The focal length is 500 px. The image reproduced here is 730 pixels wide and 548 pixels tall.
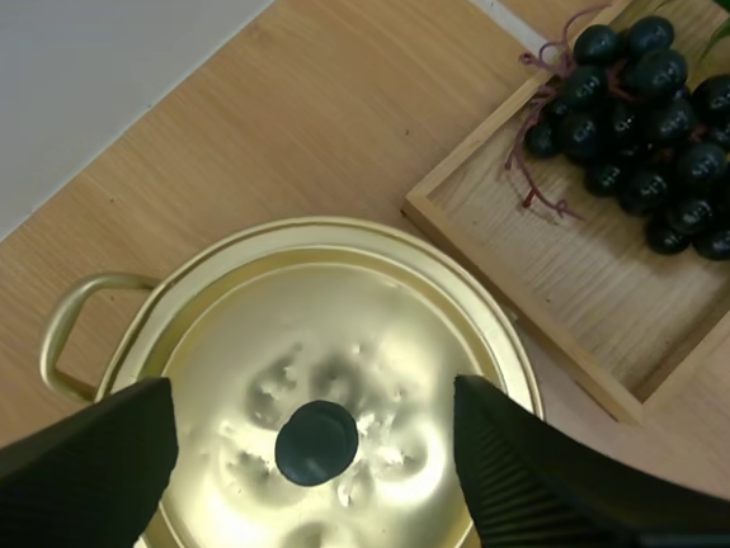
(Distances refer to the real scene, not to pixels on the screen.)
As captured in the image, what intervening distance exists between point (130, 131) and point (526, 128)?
0.735 feet

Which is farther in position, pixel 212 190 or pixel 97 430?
pixel 212 190

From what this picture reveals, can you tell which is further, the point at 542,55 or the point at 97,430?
the point at 542,55

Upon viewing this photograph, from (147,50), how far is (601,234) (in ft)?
0.93

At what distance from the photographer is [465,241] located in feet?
0.82

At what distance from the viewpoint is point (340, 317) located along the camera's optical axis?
0.643 feet

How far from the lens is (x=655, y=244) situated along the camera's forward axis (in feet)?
0.82

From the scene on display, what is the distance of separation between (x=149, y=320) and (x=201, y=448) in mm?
53

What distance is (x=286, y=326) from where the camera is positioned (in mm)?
195

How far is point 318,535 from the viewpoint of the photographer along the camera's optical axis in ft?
0.60

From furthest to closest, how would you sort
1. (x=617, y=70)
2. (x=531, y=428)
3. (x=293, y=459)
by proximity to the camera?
(x=617, y=70) → (x=293, y=459) → (x=531, y=428)

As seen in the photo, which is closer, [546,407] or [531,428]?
[531,428]

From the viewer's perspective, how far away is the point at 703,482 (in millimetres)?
252

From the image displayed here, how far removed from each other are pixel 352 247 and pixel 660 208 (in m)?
0.16

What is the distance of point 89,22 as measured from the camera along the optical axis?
298mm

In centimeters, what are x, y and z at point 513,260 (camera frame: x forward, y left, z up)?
(26.3, -7.9, 0.7)

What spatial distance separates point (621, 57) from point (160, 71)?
253 mm

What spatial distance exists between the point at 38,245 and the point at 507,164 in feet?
0.86

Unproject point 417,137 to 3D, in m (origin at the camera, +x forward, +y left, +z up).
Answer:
(0.283, -0.030, 0.078)

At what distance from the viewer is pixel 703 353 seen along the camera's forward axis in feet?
0.78

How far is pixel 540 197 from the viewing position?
25.8 centimetres

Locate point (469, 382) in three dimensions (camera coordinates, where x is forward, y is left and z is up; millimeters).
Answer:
(108, -23, -24)

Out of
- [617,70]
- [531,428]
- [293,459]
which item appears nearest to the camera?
[531,428]
